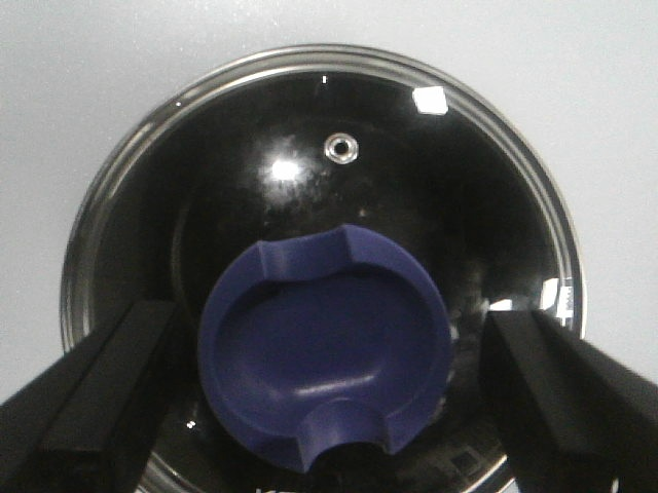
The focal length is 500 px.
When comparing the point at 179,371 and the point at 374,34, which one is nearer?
the point at 179,371

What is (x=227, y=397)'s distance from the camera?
0.384 feet

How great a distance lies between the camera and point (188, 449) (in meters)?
0.174

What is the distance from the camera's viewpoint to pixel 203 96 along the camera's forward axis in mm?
163

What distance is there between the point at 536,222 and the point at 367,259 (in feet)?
0.267

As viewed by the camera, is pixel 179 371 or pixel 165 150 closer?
pixel 179 371

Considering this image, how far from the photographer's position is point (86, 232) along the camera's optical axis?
0.164 m

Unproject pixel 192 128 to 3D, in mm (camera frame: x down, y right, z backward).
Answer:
(-32, -46, -170)

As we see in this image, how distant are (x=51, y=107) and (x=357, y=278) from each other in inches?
8.19

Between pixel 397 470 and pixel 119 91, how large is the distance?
0.693ft

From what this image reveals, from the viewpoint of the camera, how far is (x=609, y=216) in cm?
26.0

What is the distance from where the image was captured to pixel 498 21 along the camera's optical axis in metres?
0.253

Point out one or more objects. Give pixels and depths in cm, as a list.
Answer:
- knob (328, 349): 12.1 cm

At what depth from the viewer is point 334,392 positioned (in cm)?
12.2

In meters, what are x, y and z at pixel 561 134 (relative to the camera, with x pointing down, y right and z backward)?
(-0.045, 0.117, -0.257)

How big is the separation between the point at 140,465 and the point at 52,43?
0.233m

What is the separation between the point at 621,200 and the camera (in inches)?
10.23

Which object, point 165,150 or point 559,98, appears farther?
point 559,98
